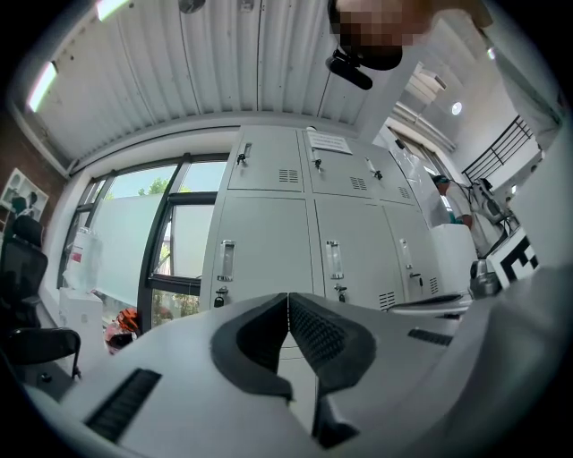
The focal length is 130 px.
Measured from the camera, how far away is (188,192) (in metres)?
1.14

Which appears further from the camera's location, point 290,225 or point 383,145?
point 383,145

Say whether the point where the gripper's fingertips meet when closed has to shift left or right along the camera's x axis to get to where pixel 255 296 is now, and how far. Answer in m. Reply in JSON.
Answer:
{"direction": "left", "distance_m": 0.081}

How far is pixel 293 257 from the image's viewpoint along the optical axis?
0.34 m

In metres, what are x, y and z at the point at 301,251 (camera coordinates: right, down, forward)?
(0.037, 0.059, 0.342)

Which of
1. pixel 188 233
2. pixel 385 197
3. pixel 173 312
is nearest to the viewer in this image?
pixel 385 197

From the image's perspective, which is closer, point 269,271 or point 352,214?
point 269,271

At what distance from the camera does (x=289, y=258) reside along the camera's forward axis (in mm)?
334

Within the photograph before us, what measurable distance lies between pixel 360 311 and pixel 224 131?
1736 millimetres

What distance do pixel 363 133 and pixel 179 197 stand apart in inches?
84.32

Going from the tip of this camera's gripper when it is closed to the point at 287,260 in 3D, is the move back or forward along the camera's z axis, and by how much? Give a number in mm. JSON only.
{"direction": "forward", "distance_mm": 222}

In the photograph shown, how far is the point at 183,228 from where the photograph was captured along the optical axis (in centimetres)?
110.7

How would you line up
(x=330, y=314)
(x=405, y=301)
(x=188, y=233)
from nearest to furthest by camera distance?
(x=330, y=314), (x=405, y=301), (x=188, y=233)

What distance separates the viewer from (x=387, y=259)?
13.55 inches

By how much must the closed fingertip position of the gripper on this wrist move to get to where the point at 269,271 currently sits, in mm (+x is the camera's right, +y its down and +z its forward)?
(-52, 51, 208)

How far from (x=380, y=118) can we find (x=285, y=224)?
1.74m

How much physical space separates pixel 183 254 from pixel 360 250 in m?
1.34

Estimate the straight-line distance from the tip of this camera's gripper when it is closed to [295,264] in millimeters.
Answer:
223

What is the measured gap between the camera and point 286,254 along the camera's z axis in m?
0.34

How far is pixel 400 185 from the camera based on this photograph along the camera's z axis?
0.52m

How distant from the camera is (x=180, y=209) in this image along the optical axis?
1.15 metres

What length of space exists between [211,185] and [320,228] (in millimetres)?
1334

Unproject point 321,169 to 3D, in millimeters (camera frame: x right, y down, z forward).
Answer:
(132, -225, 480)

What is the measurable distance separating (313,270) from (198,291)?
0.94 metres

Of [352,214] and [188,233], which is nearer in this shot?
[352,214]

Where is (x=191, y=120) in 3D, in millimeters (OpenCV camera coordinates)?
(-1085, -1233, 1089)

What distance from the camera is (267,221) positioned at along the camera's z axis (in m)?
0.37
